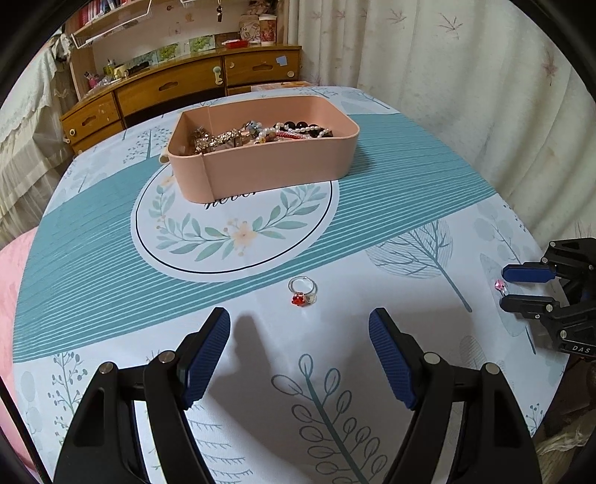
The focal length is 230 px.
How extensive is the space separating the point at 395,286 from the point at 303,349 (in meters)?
0.08

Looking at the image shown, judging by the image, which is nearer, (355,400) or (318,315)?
(355,400)

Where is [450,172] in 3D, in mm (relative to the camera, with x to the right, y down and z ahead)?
(205, -106, 241)

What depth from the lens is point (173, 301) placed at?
0.447ft

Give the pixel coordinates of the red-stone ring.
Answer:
[303, 292]

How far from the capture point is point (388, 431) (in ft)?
0.31

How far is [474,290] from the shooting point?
145 millimetres

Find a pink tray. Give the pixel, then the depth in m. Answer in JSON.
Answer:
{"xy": [268, 168], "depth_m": 0.179}

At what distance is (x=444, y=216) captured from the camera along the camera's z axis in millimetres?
191

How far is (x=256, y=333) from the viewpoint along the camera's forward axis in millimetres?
128

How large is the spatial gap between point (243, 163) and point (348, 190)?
0.318 feet

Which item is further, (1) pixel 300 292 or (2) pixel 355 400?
(1) pixel 300 292

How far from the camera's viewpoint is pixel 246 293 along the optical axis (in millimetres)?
142

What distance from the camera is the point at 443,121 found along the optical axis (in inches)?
14.12

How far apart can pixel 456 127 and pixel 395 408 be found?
0.51m

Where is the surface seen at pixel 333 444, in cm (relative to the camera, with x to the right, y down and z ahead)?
(2.0, 10.5, 9.1)

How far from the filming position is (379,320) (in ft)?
0.33

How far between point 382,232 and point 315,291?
0.251ft

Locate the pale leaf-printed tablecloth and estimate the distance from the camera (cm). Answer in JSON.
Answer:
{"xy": [410, 209], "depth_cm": 19.3}

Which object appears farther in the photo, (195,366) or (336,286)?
(336,286)
